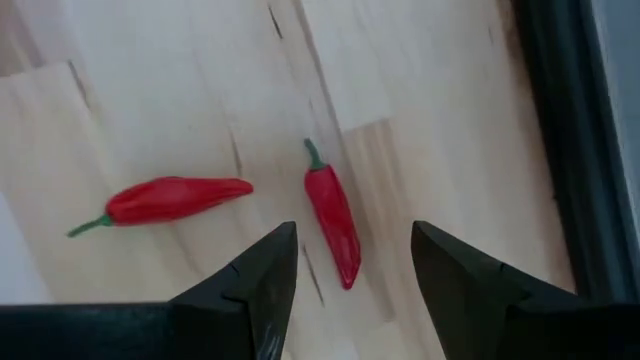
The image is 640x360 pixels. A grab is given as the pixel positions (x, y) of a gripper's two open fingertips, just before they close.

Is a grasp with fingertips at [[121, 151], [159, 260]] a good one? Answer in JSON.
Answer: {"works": true}

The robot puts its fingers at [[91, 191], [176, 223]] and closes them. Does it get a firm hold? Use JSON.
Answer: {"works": false, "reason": "finger_hits_object"}

